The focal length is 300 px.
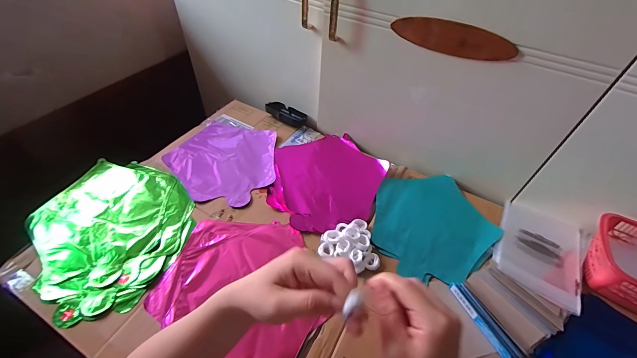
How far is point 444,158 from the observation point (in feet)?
2.197

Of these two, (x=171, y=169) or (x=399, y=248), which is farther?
(x=171, y=169)

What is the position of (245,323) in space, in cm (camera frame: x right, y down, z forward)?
(-7.7, 15.2, 31.8)

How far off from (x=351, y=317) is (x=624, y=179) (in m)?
0.620

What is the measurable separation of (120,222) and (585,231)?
0.874m

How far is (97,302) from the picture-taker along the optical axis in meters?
0.455

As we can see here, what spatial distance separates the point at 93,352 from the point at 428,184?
0.634m

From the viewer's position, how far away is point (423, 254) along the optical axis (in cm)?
53.6

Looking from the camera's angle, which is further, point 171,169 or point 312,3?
point 171,169

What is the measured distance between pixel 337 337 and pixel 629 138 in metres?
0.578

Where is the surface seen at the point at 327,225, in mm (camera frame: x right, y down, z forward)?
(17, 86, 555)

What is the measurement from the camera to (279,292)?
0.243 metres

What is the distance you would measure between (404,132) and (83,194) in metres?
0.661

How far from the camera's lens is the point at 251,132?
73.3 centimetres

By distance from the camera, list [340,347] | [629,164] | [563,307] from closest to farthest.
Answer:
[340,347] < [563,307] < [629,164]

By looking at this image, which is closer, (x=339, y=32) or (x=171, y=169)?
(x=339, y=32)

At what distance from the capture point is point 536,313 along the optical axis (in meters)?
0.469

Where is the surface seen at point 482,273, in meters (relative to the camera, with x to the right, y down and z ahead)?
(0.277, 0.160, 0.508)

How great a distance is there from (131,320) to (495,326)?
0.529 m

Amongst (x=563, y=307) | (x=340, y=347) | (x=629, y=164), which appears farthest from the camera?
(x=629, y=164)

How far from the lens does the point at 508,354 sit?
1.352 feet

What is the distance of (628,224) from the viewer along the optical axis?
53.0cm

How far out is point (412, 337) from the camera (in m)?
0.239
